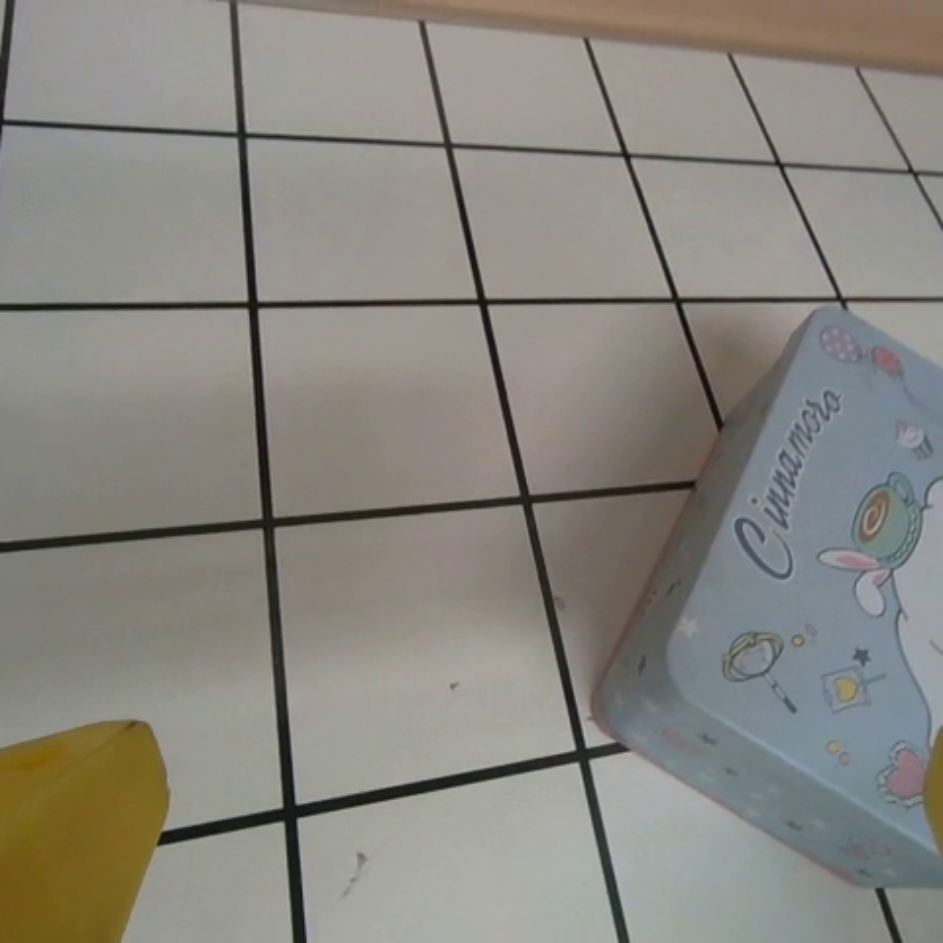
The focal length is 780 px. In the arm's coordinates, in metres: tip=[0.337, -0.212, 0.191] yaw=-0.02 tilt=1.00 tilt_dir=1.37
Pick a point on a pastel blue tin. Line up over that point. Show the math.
Pastel blue tin: at (873, 629)
Spot straight below the gripper: (386, 851)
Gap right in the picture ≈ 0.135 m
Gap up in the picture ≈ 0.060 m
Picture right, in the arm's axes = (cos(yaw), sin(yaw)) = (cos(-0.02), sin(-0.02)) = (1.000, -0.020)
Picture up, in the arm's axes = (-sin(yaw), cos(yaw)) = (0.020, 1.000)
Move = gap right × picture right + gap up × picture up = 0.135 × (1.000, -0.020) + 0.060 × (0.020, 1.000) = (0.136, 0.057) m
New position = tip + move = (0.337, -0.212) + (0.136, 0.057) = (0.473, -0.155) m
Length of the move = √(0.136² + 0.057²) = 0.147 m
Lined up already (within 0.02 m)? 0.147 ≥ 0.02, so no
